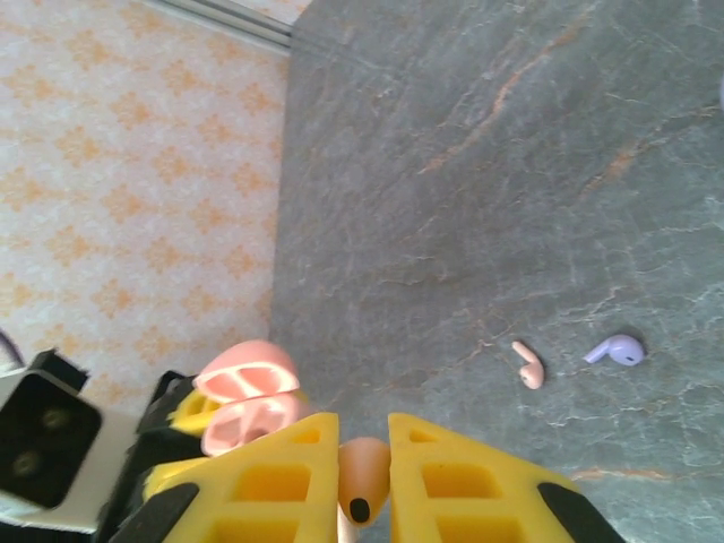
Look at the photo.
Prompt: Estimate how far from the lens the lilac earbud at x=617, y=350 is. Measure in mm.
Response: 234

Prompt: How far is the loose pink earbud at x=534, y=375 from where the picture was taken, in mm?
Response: 277

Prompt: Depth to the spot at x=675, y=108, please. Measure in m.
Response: 0.229

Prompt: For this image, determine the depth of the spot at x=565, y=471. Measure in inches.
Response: 10.4

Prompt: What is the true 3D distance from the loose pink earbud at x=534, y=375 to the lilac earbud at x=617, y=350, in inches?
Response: 2.2

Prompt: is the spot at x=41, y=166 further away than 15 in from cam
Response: Yep.

